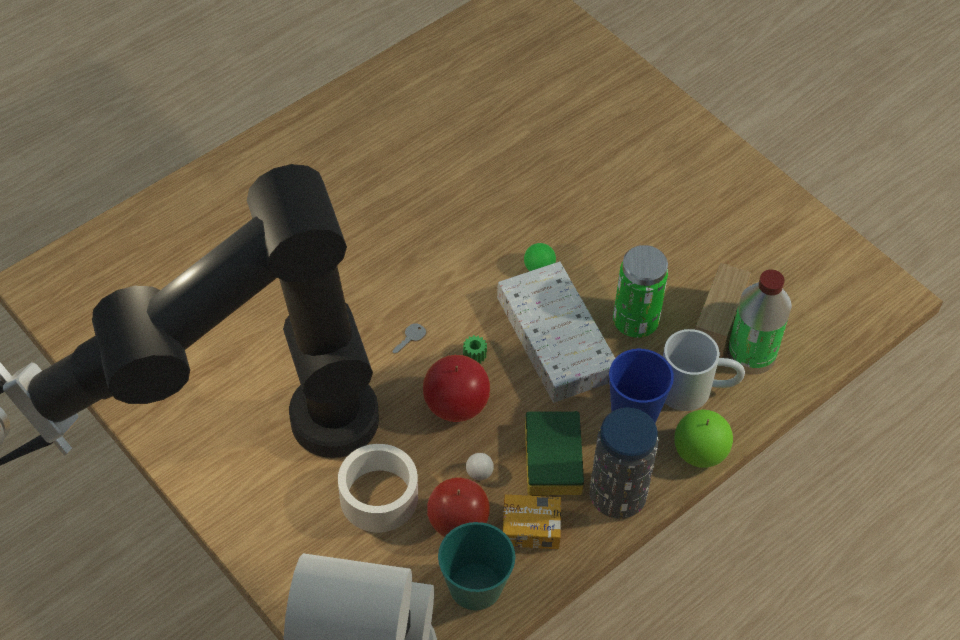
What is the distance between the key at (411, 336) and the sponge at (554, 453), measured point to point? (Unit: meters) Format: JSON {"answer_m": 0.26}
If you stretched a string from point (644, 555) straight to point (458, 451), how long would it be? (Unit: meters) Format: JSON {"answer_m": 0.93}
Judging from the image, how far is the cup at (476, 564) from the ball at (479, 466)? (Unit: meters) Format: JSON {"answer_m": 0.12}
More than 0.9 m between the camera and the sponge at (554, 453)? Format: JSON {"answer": true}
